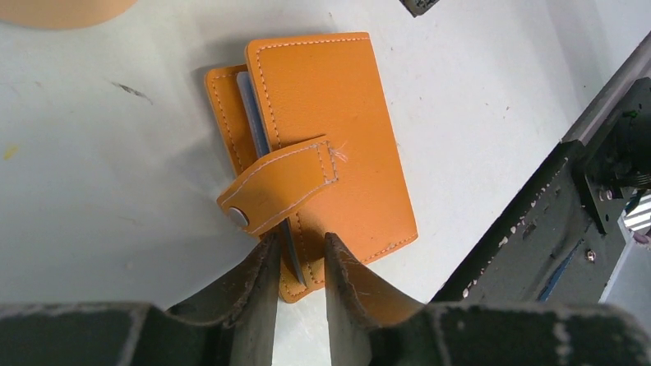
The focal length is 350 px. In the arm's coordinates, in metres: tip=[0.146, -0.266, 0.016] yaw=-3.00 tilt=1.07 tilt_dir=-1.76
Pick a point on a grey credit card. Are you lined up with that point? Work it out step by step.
Grey credit card: at (247, 94)
Where the gripper would land if lowered vertically: (300, 240)
Error right in the picture ~ -0.026 m
Error up in the picture ~ 0.057 m
Picture right, in the arm's axes = (cos(yaw), sin(yaw)) = (cos(-3.00), sin(-3.00)) = (-0.990, -0.141)
Picture up, in the arm's axes = (-sin(yaw), cos(yaw)) = (0.141, -0.990)
Move = error right * picture right + error up * picture up = -0.026 * (-0.990, -0.141) + 0.057 * (0.141, -0.990) = (0.034, -0.053) m
Target = tip + move = (0.146, -0.266) + (0.034, -0.053) = (0.180, -0.319) m
Length of the move = sqrt(0.034**2 + (-0.053)**2) = 0.063 m
Lined up (within 0.02 m)? 0.063 >= 0.02, so no
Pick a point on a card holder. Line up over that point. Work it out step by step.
Card holder: at (325, 184)
Where the gripper would land if lowered vertically: (300, 240)
Error right in the picture ~ 0.004 m
Error up in the picture ~ 0.023 m
Picture right, in the arm's axes = (cos(yaw), sin(yaw)) = (cos(-3.00), sin(-3.00)) = (-0.990, -0.141)
Picture up, in the arm's axes = (-sin(yaw), cos(yaw)) = (0.141, -0.990)
Move = error right * picture right + error up * picture up = 0.004 * (-0.990, -0.141) + 0.023 * (0.141, -0.990) = (-0.001, -0.023) m
Target = tip + move = (0.146, -0.266) + (-0.001, -0.023) = (0.145, -0.289) m
Length of the move = sqrt((-0.001)**2 + (-0.023)**2) = 0.023 m
Lined up to begin with (within 0.02 m)? 0.023 >= 0.02, so no
